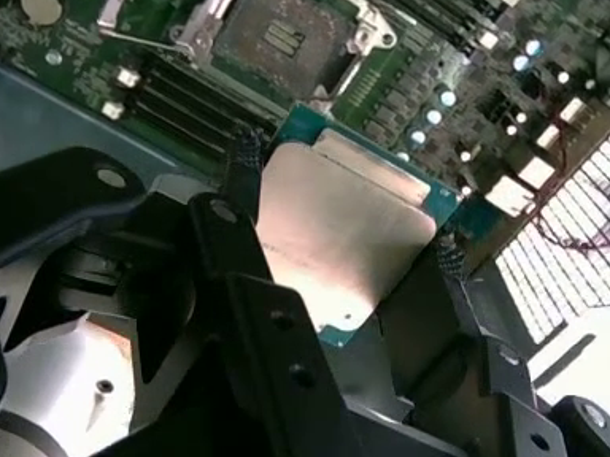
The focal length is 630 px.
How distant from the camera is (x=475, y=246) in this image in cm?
38.3

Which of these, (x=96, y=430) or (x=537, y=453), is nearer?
(x=537, y=453)

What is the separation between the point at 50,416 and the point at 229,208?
34.2cm

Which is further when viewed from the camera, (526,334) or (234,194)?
(526,334)

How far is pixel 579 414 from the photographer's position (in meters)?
0.11

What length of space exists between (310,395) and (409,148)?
0.997ft

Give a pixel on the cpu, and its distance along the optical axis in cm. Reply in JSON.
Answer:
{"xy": [339, 237], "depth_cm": 14.6}

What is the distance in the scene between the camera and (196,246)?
99 millimetres

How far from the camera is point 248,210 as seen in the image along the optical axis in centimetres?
12.0

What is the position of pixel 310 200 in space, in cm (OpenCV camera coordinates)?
(0.1, -0.6, 14.1)

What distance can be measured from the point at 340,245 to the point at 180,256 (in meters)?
0.05

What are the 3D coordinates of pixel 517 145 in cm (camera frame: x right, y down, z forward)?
(11.8, -4.6, 35.8)

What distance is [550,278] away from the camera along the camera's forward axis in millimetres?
306

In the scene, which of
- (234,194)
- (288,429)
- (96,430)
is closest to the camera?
(288,429)

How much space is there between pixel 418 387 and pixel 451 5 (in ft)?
0.83

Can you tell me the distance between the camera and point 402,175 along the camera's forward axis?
5.54 inches

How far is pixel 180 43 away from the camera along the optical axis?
1.063ft

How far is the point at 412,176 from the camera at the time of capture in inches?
5.56
